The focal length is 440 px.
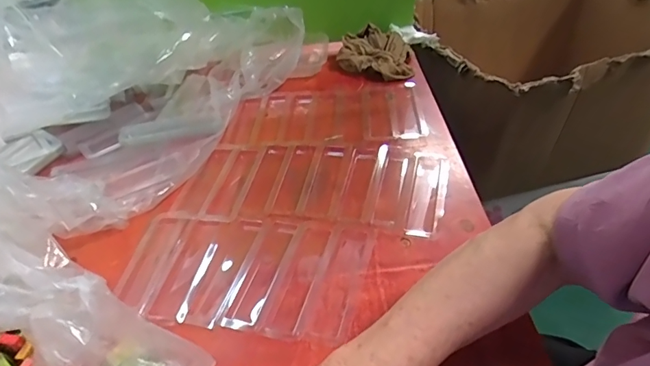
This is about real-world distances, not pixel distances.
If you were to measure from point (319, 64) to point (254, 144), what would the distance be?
21.8cm

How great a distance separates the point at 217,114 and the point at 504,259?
46.2cm

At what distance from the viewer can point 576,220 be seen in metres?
0.303

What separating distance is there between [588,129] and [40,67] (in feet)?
3.319

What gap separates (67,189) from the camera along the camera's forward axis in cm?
47.6

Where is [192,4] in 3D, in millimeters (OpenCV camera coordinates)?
(-200, -269, 658)

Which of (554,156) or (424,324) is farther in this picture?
(554,156)

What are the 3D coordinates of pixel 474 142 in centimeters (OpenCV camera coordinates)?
(34.6, -9.5, 101.4)

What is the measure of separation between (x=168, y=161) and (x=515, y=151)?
782 mm

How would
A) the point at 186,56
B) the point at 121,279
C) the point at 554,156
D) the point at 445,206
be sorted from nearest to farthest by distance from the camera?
the point at 121,279 → the point at 445,206 → the point at 186,56 → the point at 554,156

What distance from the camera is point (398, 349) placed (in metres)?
0.305

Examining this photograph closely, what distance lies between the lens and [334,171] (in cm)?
54.4

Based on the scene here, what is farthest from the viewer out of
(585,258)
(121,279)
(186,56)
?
(186,56)

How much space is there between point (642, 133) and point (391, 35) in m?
0.686

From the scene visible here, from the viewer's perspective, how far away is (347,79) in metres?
0.718

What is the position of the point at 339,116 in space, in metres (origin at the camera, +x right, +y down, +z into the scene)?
(0.020, -0.096, 0.635)

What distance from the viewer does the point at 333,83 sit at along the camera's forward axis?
712 millimetres

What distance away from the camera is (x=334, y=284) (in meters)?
0.433

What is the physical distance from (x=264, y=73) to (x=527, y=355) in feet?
1.800

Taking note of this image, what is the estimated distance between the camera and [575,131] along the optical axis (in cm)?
95.5

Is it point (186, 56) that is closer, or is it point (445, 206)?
point (445, 206)

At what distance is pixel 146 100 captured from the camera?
69.5cm
